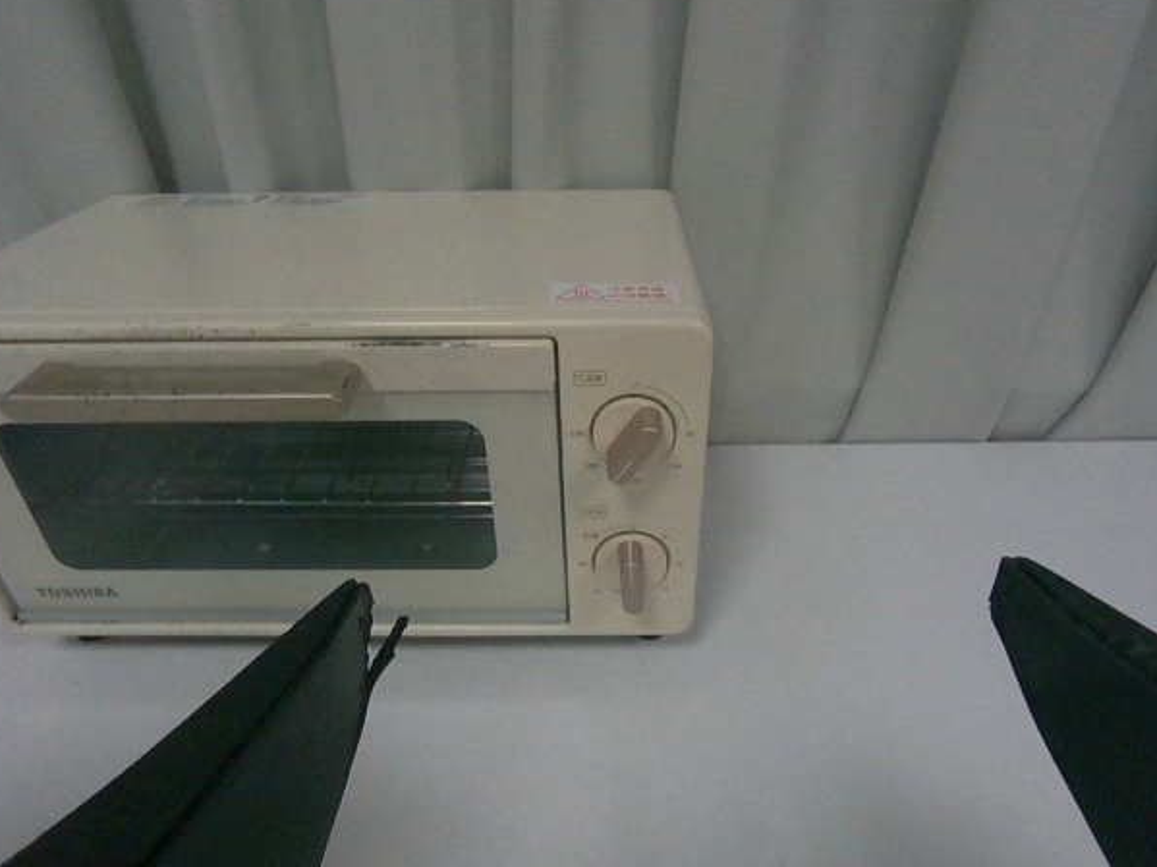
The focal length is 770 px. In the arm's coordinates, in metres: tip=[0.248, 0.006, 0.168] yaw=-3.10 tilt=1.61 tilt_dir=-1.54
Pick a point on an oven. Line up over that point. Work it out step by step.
Oven: pixel (340, 414)
Spot straight below the gripper: below the image
Offset right in the image ≈ -0.103 m
Offset up in the image ≈ 0.180 m
Image right, in the arm's axes = (cos(yaw), sin(yaw)) = (cos(-3.10), sin(-3.10)) = (-0.999, -0.042)
Image up, in the arm's axes = (-sin(yaw), cos(yaw)) = (0.042, -0.999)
Move = offset right · image right + offset up · image up = -0.103 · (-0.999, -0.042) + 0.180 · (0.042, -0.999) = (0.110, -0.175) m
Target = tip + move = (0.248, 0.006) + (0.110, -0.175) = (0.358, -0.169) m
Distance to move = √(0.110² + (-0.175)²) = 0.207 m
Lined up before the move (within 0.02 m)? 0.207 ≥ 0.02, so no
